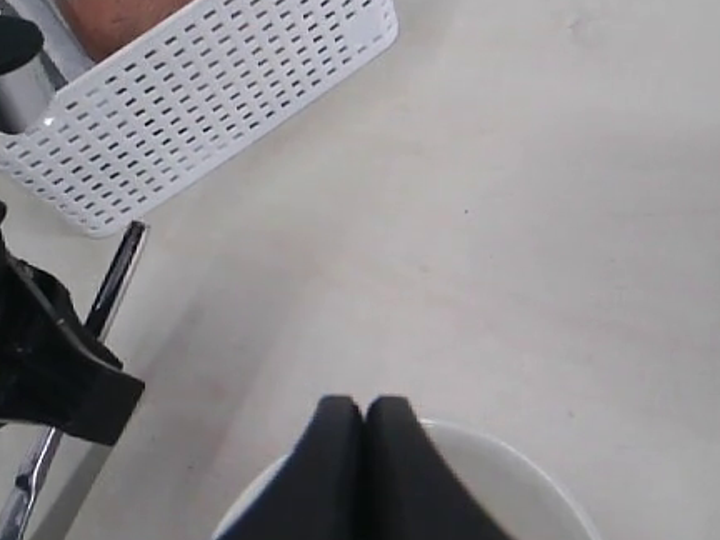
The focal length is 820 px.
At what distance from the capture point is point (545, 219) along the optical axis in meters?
0.343

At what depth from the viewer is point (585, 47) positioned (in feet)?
1.252

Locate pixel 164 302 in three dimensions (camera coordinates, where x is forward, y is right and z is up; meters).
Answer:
(0.384, -0.092, -0.015)

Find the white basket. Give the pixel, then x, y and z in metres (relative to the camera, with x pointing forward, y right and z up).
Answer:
(214, 82), at (0.374, -0.067, 0.086)

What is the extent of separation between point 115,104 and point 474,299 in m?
0.175

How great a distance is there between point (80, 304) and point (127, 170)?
0.070 meters

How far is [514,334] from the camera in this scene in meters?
0.322

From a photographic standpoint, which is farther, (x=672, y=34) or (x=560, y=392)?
(x=672, y=34)

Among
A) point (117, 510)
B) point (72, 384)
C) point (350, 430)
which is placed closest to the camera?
point (350, 430)

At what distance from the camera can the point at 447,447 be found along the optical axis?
0.856 ft

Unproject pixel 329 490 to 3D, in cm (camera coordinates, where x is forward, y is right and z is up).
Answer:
(8.8, -0.3, -2.3)

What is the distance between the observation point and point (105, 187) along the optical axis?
1.276 ft

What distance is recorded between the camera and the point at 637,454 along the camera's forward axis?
28.6 centimetres

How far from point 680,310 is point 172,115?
0.232 m

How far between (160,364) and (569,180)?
195 millimetres

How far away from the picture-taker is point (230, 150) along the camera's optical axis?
0.413 m

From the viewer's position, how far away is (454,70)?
400 millimetres

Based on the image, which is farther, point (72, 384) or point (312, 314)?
point (312, 314)
